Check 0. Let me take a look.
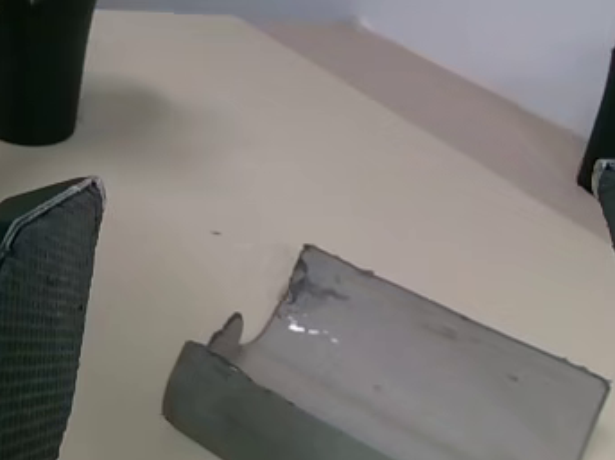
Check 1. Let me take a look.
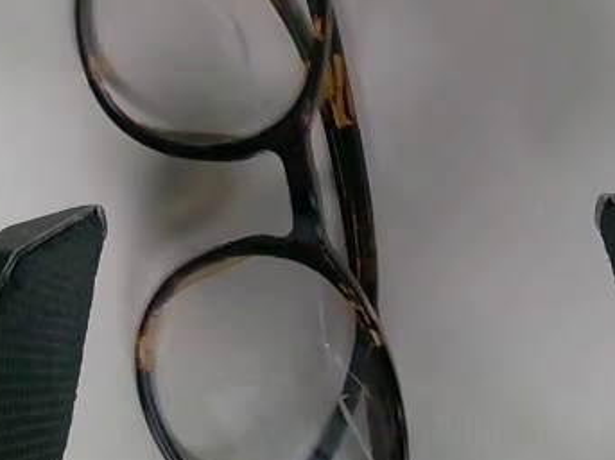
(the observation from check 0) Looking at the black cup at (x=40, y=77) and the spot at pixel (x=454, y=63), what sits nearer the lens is the black cup at (x=40, y=77).
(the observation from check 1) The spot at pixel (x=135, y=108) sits 12.8 centimeters from the camera.
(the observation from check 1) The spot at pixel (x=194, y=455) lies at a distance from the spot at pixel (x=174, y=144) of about 5.8 centimeters.
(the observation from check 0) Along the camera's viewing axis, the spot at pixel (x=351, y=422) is 31.1 centimeters out.
